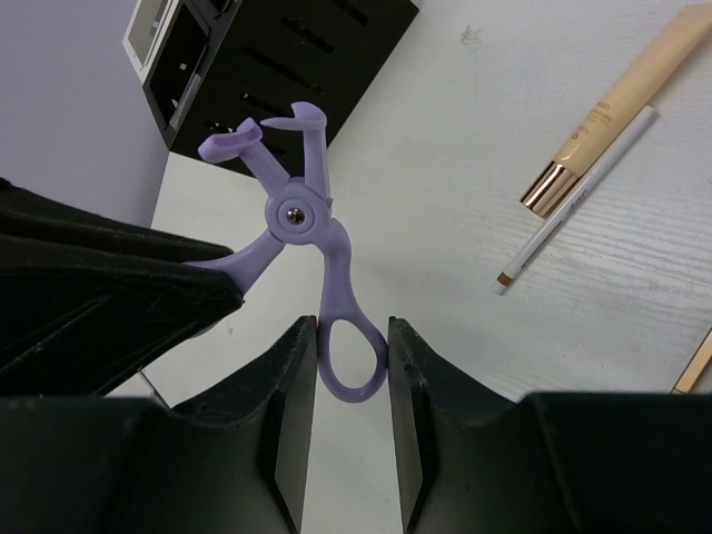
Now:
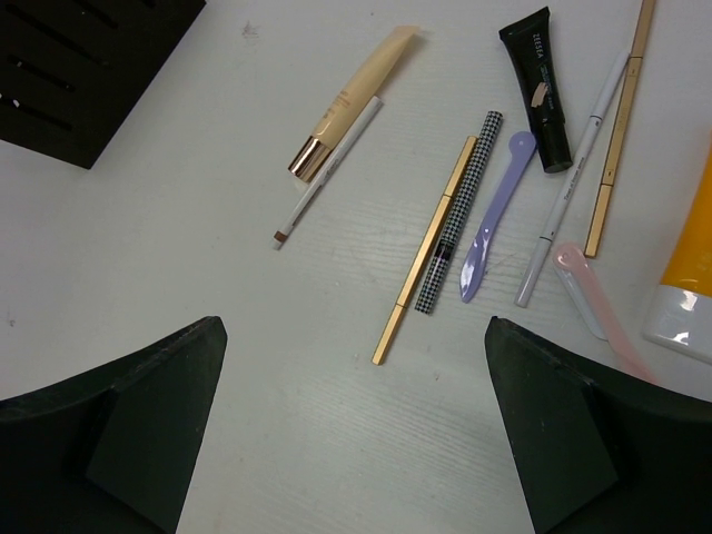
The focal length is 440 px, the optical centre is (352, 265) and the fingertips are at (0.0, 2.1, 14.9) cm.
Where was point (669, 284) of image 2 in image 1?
out of view
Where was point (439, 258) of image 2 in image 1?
out of view
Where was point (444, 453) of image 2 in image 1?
out of view
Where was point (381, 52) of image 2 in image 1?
[663, 46]
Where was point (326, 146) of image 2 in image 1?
[572, 173]
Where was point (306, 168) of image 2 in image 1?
[544, 200]
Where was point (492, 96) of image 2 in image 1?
out of view
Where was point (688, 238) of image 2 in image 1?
out of view
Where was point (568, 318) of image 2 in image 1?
out of view
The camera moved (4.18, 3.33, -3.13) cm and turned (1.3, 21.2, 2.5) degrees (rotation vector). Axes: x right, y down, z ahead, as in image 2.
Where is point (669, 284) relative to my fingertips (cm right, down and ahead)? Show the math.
In image 1: out of view, so can't triangulate
Depth by eye: about 21.2 cm
Right of the camera: about 15.5 cm
Down from the camera: about 0.9 cm
From the fingertips = (right, down, depth) - fingertips = (15.5, 0.9, 21.2) - (0.0, 2.1, 14.9) = (15.5, -1.2, 6.3) cm
Would closing now pinch that exact spot? no
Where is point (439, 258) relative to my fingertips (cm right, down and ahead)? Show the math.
In image 1: out of view, so can't triangulate
Depth by eye: about 26.0 cm
Right of the camera = (x - centre x) * depth / focal length = (439 - 352) * 26.0 / 440 = 5.1 cm
Down from the camera = (y - centre y) * depth / focal length = (258 - 265) * 26.0 / 440 = -0.4 cm
From the fingertips = (right, down, depth) - fingertips = (5.1, -0.4, 26.0) - (0.0, 2.1, 14.9) = (5.1, -2.5, 11.1) cm
Would closing now pinch that exact spot? no
